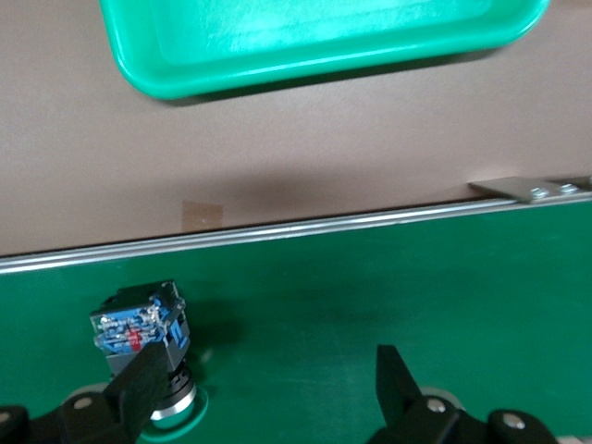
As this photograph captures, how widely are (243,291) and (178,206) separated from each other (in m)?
0.096

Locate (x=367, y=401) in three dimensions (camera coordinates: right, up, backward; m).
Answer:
(0.041, -0.106, -0.211)

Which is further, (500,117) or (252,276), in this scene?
(500,117)

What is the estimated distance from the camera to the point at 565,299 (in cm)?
19.3

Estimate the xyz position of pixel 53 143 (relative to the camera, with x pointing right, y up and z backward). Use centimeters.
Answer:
(-17.1, 5.5, -24.7)

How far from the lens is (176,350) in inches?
7.18

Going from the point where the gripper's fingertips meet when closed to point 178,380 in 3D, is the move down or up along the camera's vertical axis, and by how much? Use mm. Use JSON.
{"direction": "down", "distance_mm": 22}

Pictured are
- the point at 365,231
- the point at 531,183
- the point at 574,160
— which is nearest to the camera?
the point at 365,231

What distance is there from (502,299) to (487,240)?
0.119 ft

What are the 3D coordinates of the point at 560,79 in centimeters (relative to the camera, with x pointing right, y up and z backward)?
(17.0, 9.4, -23.0)

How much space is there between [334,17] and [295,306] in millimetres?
178

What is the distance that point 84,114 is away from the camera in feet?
0.792

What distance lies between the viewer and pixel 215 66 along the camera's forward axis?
221mm

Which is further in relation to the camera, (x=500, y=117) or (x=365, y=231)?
(x=500, y=117)

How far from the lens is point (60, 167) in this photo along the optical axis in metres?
0.251

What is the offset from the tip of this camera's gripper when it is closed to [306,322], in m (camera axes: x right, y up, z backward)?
(0.015, 0.005, -0.035)

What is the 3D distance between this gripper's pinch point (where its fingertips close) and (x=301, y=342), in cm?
4.1

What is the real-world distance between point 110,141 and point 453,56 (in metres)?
0.236

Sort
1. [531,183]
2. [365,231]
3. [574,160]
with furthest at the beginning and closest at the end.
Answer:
[574,160]
[531,183]
[365,231]

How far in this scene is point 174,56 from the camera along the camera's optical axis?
22.9cm

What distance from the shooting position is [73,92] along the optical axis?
0.781 ft

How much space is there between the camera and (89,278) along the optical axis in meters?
0.195

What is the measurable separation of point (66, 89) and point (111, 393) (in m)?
0.213

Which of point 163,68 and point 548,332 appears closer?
point 548,332

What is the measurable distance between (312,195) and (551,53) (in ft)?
0.584

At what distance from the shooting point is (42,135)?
245 mm

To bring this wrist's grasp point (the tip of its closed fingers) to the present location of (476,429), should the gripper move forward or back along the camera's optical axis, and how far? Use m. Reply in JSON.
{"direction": "back", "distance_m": 0.063}
